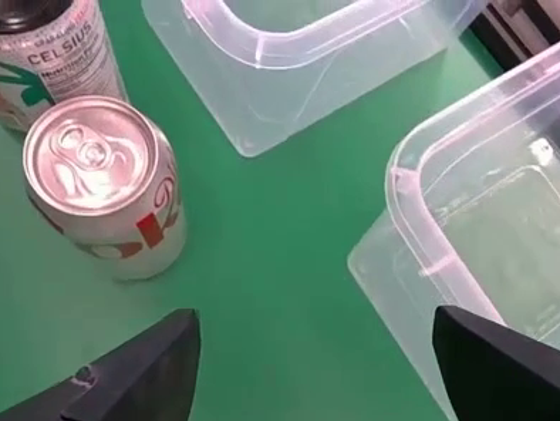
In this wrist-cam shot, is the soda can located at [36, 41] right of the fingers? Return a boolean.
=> False
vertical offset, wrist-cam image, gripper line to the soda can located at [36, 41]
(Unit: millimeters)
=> up 71
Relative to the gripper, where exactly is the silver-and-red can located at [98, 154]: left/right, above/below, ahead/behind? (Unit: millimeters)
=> left 90 / up 28 / forward 101
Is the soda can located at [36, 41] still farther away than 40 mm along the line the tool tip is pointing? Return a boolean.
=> True
